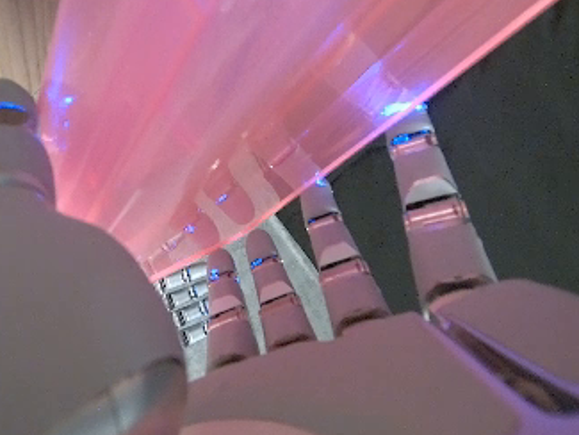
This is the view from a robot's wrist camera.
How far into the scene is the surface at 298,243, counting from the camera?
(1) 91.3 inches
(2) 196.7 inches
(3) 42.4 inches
3
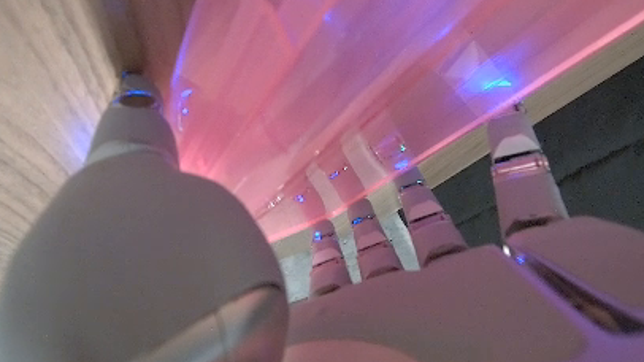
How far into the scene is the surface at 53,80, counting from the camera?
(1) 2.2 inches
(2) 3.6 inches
2
